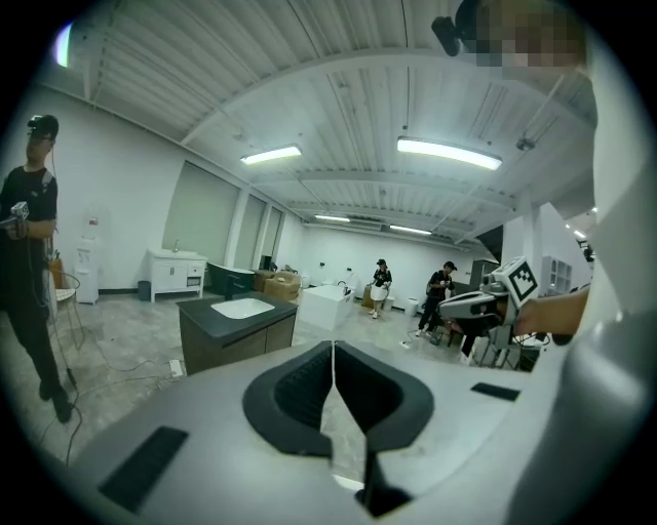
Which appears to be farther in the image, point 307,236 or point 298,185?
point 307,236

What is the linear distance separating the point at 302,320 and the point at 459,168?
370.1 centimetres

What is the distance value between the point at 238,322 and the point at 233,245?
3517 millimetres

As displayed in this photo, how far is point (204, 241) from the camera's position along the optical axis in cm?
296.2

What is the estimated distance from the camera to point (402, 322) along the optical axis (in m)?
3.764

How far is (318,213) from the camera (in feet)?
16.690

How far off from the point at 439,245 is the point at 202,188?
6.867 metres

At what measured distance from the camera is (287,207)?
498.9 cm

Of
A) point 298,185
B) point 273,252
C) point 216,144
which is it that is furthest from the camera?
point 273,252

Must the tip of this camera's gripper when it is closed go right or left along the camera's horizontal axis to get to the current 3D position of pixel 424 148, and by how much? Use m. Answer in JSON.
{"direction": "right", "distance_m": 1.022}

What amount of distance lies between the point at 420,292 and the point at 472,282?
1.881 meters

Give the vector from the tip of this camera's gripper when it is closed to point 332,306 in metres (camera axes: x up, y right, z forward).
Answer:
(-0.728, 0.028, 2.511)

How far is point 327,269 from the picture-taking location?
5.789 meters

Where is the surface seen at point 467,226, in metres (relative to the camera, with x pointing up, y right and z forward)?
(0.909, 3.557, 3.189)

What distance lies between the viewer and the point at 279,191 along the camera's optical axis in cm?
422.7

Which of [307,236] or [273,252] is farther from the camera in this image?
[307,236]

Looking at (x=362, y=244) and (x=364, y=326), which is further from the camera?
(x=362, y=244)

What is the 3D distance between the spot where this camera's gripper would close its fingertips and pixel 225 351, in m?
0.860

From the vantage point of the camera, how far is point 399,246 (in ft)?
16.576

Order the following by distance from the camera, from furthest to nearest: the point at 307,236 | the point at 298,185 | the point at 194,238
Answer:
the point at 307,236 → the point at 298,185 → the point at 194,238

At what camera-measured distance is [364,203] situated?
13.207 feet

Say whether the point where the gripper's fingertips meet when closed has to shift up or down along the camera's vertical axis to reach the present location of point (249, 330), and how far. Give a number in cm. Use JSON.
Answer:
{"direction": "down", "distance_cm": 35.4}

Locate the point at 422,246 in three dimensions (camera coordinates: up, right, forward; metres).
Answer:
(0.494, 3.139, 4.813)

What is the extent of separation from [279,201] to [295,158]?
2286mm

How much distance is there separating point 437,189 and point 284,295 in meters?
3.809

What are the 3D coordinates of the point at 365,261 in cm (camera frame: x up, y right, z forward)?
(-3.2, 126.6, 537.9)

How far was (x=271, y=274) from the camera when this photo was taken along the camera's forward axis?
4.163 meters
